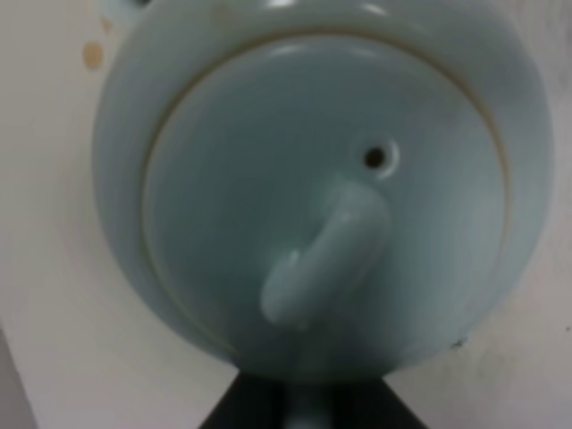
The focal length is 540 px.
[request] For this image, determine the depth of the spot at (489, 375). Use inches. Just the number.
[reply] 8.2
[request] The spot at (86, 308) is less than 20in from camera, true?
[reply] Yes
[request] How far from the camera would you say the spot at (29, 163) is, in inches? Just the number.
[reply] 11.1
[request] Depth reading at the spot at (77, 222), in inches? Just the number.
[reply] 10.9
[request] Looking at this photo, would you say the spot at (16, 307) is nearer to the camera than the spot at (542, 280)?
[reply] No
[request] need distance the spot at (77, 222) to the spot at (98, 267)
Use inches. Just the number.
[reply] 1.0
